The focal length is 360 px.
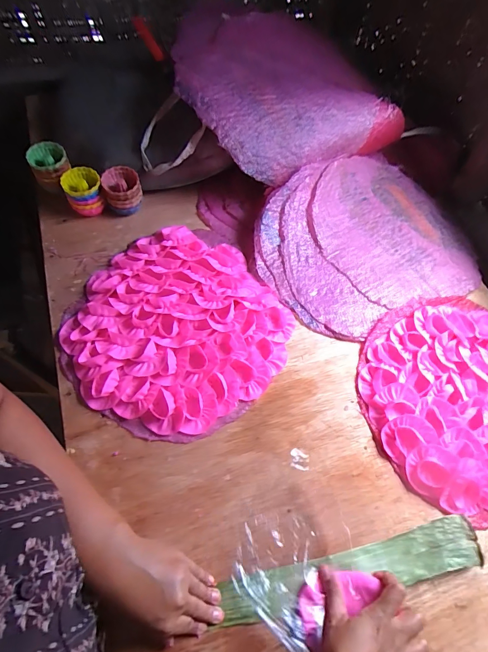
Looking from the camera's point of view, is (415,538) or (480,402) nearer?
(415,538)

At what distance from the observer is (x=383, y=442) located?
0.51 metres

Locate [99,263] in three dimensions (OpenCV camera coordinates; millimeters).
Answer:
(-250, -108, 616)

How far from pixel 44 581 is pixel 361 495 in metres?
0.38

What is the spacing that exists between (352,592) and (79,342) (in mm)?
481

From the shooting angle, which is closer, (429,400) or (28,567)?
(28,567)

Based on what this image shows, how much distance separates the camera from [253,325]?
0.56 m

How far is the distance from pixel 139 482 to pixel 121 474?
0.03 meters

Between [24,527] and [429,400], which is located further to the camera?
[429,400]

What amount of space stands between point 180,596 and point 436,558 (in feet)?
1.06

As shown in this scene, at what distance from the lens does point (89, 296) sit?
0.57m

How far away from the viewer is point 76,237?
636 mm

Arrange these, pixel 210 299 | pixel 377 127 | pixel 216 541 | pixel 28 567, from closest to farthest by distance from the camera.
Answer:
pixel 28 567 < pixel 216 541 < pixel 210 299 < pixel 377 127

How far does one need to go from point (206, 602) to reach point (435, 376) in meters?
0.44

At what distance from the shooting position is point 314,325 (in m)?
0.59

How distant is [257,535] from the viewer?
45.6 centimetres

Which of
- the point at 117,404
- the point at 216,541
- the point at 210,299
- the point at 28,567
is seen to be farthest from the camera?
the point at 210,299

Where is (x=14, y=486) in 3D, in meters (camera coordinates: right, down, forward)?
(-0.179, 0.125, 0.278)

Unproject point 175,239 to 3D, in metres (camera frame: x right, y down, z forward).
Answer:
(-0.117, -0.148, 0.612)

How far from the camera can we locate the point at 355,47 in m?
1.09

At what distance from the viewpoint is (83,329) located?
53.6cm

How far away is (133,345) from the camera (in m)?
0.53

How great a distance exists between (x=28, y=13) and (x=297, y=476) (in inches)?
50.24
